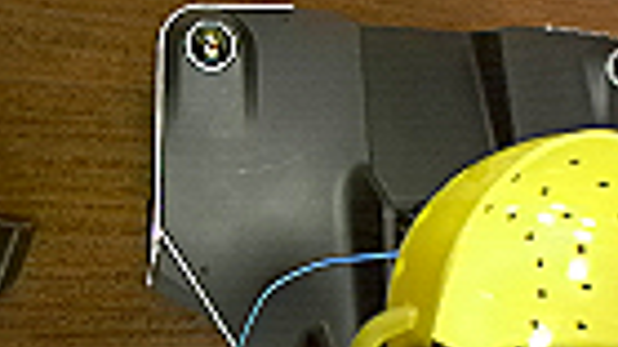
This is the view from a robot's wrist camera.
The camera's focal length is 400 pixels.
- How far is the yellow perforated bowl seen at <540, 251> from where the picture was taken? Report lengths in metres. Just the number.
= 0.156
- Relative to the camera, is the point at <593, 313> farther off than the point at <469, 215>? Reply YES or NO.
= YES.
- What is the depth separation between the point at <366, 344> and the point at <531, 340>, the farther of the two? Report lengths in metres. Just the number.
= 0.024
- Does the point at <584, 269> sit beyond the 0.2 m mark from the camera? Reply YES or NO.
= NO.
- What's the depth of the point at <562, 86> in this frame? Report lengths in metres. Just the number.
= 0.545
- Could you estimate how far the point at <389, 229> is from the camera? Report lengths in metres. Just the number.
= 0.437
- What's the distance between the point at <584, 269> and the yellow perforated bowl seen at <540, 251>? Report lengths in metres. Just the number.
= 0.018
